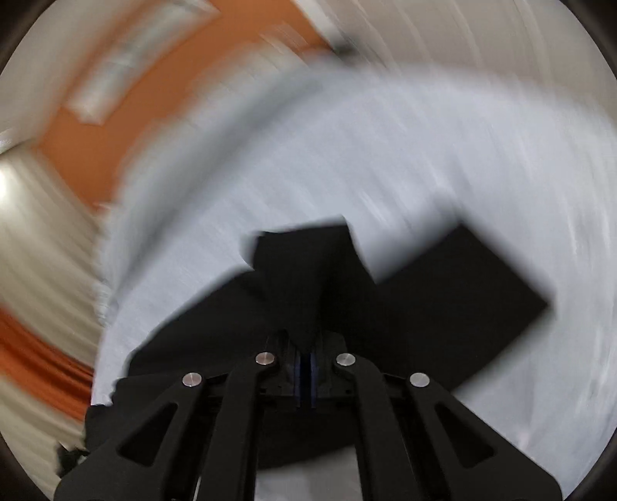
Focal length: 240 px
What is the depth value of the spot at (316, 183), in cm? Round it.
50 centimetres.
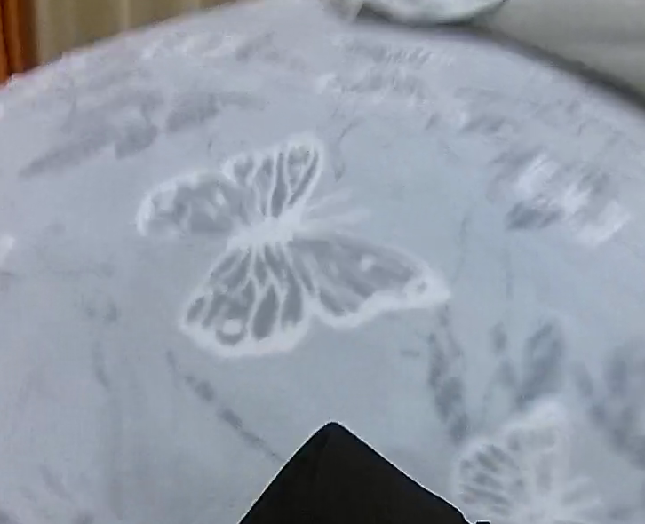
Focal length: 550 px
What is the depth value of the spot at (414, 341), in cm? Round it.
20 centimetres.
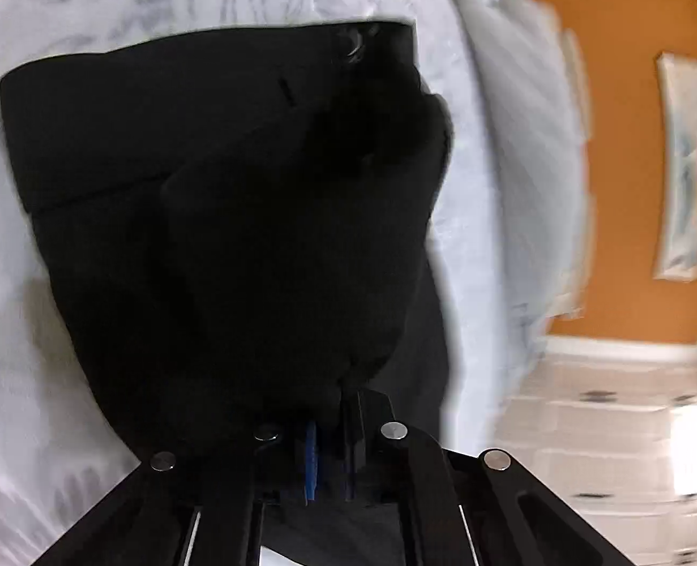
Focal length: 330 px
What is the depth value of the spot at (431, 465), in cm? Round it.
7 centimetres.
